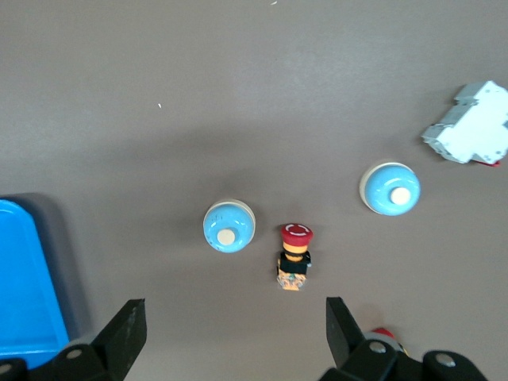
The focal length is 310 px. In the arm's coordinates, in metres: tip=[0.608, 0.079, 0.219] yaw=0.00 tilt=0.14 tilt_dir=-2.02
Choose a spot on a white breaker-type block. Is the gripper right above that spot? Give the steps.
White breaker-type block: pixel (471, 132)
Where the gripper would land: (256, 196)
Offset right in the picture ≈ 0.227 m
Offset up in the picture ≈ 0.076 m
Picture right, in the arm's axes = (cos(yaw), sin(yaw)) = (cos(0.00), sin(0.00)) = (1.000, 0.000)
Picture up, in the arm's axes = (-sin(yaw), cos(yaw)) = (0.000, 1.000)
Move = offset right · picture right + offset up · picture up = 0.227 · (1.000, 0.000) + 0.076 · (0.000, 1.000) = (0.227, 0.076) m
Goal = tip + move = (0.608, 0.079) + (0.227, 0.076) = (0.835, 0.155) m
Length of the move = √(0.227² + 0.076²) = 0.239 m
Lined up (within 0.02 m)? 0.239 ≥ 0.02, so no
